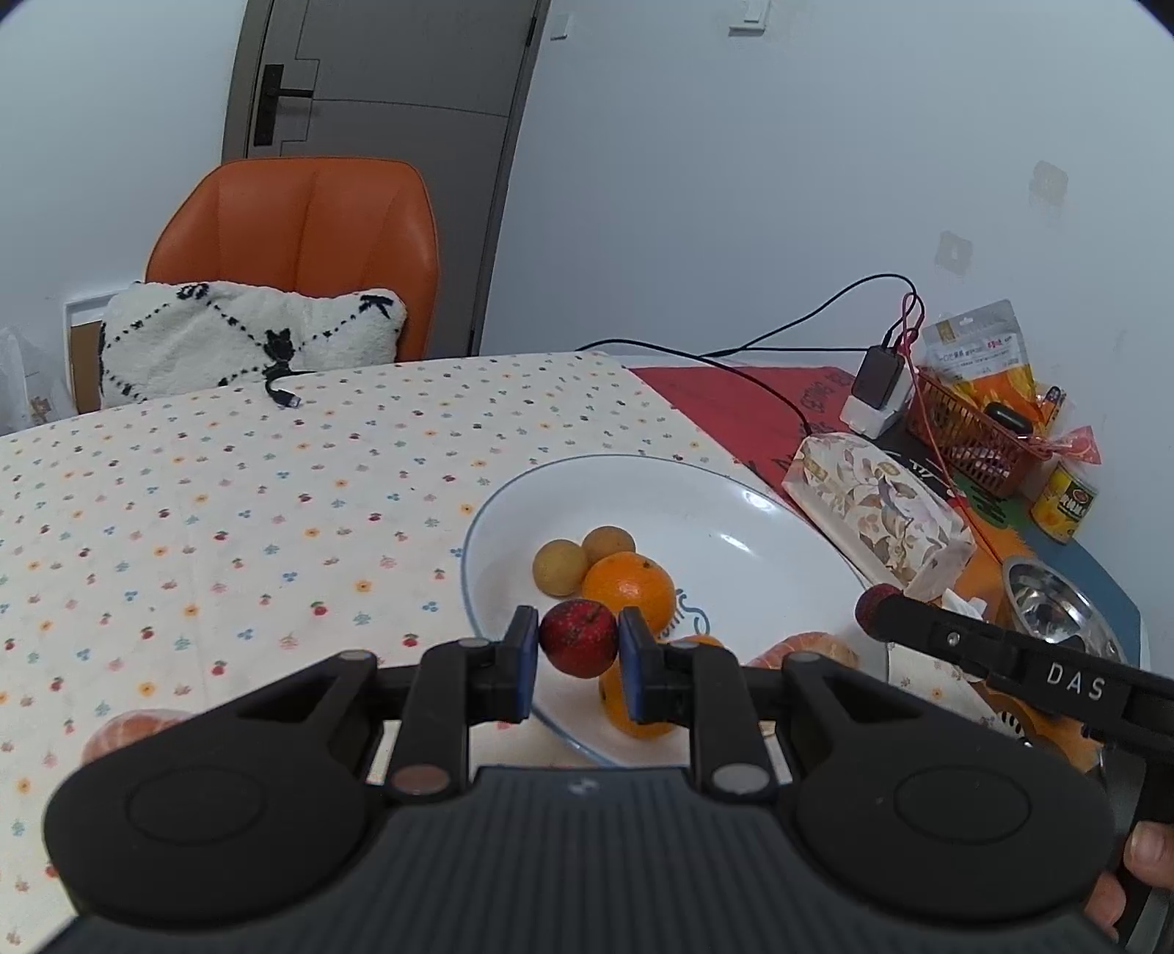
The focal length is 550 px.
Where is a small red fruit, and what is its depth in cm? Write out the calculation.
Pixel: (579, 637)
Edges: (578, 598), (578, 678)
Apparent span = 678 − 598 = 80 px
True span ≈ 2.2 cm
Distance from the camera = focal length × true span ÷ apparent span = 550 × 2.2 ÷ 80 = 15.1 cm
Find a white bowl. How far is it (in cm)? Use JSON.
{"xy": [734, 529], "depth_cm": 31.4}
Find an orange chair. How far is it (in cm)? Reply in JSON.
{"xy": [308, 243], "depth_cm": 71.6}
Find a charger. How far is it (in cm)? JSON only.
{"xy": [877, 388], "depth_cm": 55.7}
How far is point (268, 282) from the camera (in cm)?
70.9
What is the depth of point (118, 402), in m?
0.54
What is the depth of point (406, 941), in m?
0.03
